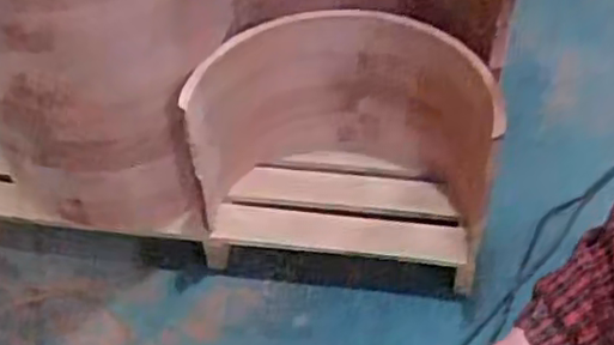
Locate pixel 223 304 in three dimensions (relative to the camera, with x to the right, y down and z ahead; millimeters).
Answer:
(-189, 300, 1774)

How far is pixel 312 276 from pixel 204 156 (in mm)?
376

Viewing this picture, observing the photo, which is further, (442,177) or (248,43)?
(442,177)

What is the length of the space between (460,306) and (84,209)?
2.696 ft

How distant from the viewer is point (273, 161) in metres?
1.805

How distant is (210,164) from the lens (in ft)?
5.414

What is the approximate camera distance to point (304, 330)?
1.638 metres

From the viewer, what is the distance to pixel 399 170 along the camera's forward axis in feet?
5.818

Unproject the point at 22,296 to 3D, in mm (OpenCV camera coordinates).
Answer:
(-633, 276, 1750)

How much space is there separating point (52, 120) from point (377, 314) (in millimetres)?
762

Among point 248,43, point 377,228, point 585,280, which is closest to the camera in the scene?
point 585,280

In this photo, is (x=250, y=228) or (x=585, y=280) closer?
(x=585, y=280)

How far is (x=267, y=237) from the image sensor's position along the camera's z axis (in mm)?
1736

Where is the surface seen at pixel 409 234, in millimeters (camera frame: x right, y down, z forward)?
(225, 135, 1718)

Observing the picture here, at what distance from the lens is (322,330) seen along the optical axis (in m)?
1.640

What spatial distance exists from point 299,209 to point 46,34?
643 mm

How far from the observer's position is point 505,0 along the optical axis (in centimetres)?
182.0

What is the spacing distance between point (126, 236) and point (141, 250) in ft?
0.154

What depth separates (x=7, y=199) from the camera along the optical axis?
172.4cm

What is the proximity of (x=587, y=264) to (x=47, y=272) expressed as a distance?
4.831ft

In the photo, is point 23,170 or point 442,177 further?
point 442,177

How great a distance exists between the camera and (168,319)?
178.1 cm

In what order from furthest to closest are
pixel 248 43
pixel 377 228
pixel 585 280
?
pixel 377 228, pixel 248 43, pixel 585 280
